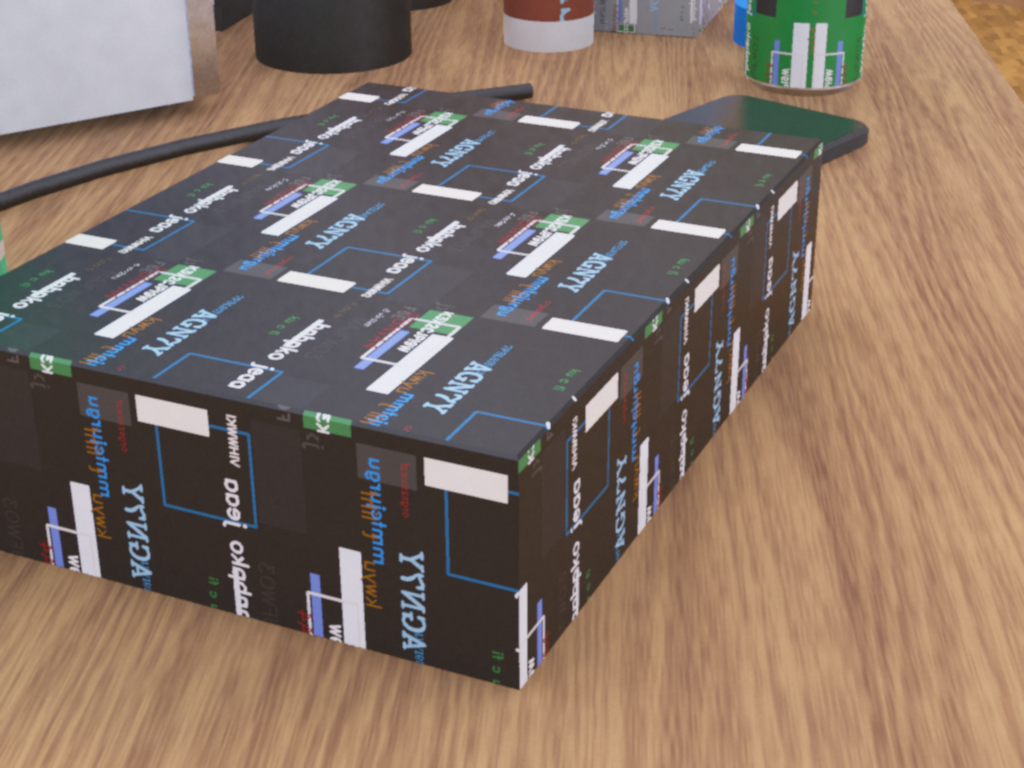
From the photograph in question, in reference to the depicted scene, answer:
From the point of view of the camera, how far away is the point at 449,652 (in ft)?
1.228

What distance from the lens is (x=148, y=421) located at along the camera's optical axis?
38.5 centimetres

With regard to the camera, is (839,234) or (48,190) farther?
(48,190)

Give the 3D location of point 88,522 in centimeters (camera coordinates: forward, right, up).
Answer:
(40.6, -10.0, -3.3)

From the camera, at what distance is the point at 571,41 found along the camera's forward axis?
2.757 ft

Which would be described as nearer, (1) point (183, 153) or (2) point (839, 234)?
(2) point (839, 234)

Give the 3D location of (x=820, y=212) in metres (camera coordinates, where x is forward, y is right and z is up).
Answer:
(0.636, 0.114, 0.063)

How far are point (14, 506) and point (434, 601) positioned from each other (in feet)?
0.372

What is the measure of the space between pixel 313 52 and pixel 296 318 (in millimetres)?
421

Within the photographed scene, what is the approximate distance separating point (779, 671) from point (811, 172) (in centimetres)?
19.6

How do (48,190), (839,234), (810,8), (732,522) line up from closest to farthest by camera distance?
(732,522)
(839,234)
(48,190)
(810,8)

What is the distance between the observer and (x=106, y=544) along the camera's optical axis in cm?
40.6

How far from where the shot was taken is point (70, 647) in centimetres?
38.7

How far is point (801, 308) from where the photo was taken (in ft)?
1.780

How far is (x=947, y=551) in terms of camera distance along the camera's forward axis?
42.1 cm

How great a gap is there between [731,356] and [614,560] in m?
0.088

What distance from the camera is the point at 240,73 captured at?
2.657ft
